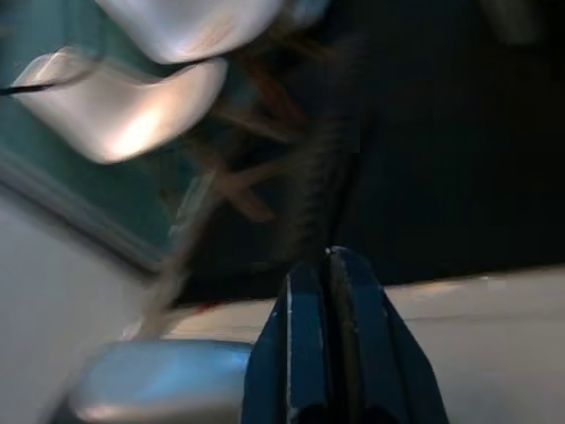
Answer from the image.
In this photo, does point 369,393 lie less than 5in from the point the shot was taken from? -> Yes.
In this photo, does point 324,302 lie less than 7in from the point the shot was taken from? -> Yes.
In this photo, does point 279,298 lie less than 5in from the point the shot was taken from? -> Yes.
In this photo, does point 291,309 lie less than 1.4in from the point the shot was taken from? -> No.
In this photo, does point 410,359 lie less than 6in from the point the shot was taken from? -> Yes.
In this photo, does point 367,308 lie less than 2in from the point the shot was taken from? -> No.
